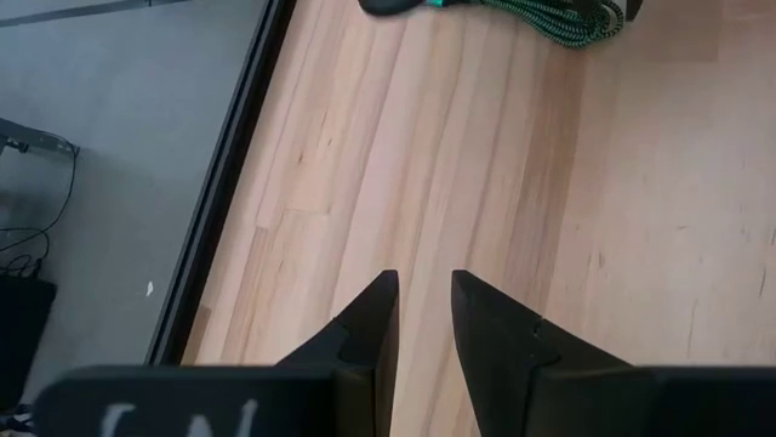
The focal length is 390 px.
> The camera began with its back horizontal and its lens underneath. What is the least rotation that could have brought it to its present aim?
29°
